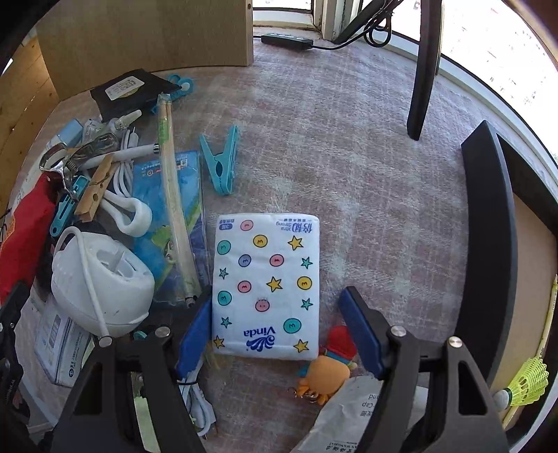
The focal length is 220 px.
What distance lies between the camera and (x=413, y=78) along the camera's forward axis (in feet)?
0.580

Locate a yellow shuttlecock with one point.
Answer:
(527, 382)

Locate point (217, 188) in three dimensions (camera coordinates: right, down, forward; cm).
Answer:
(-3.9, -2.8, 13.0)

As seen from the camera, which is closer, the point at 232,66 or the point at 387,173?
the point at 387,173

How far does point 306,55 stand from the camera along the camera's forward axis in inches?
7.25

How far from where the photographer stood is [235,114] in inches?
6.25

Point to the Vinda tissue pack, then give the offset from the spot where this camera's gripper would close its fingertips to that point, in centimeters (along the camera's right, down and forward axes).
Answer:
[267, 286], offset (-0.7, -1.2, -3.2)

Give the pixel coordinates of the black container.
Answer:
(488, 251)

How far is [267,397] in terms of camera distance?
10.5cm

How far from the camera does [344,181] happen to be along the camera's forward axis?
0.139 m

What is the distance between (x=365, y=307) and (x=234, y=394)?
9.8 cm

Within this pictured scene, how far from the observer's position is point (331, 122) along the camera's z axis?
0.154m

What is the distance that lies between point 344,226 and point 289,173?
5.1 centimetres

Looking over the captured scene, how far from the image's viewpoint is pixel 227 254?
102 millimetres

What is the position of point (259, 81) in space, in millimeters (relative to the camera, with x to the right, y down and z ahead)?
(-20, -147, 171)

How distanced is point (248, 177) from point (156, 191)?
67mm

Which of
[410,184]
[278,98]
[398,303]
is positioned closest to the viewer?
[398,303]

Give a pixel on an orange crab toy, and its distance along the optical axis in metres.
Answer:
[326,373], 0.094 metres

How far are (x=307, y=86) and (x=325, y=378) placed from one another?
8.94 inches

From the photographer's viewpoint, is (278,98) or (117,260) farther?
(278,98)

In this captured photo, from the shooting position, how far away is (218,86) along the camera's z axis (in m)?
0.172
